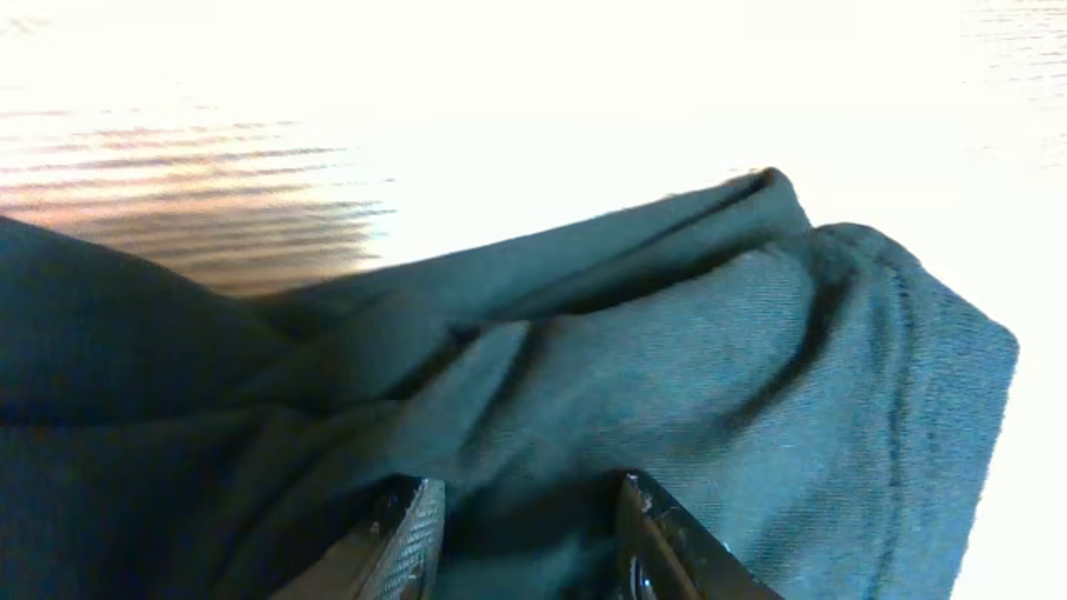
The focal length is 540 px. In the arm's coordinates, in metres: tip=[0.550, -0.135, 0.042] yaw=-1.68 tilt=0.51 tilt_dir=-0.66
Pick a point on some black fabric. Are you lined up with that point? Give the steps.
Black fabric: at (694, 340)
Going straight down, the gripper lands at: (511, 468)
Offset right in the picture ≈ 0.044 m
Offset up in the picture ≈ 0.025 m
Picture right, in the arm's axes = (cos(yaw), sin(yaw)) = (cos(-1.68), sin(-1.68)) = (-0.109, -0.994)
Picture up, in the arm's axes = (-sin(yaw), cos(yaw)) = (0.994, -0.109)
Move = offset right · picture right + offset up · picture up = 0.044 · (-0.109, -0.994) + 0.025 · (0.994, -0.109) = (0.020, -0.046) m
Goal = tip + move = (0.550, -0.135) + (0.020, -0.046) = (0.570, -0.181) m
Length of the move = √(0.020² + (-0.046)²) = 0.050 m
Lined up (within 0.02 m)? 0.050 ≥ 0.02, so no
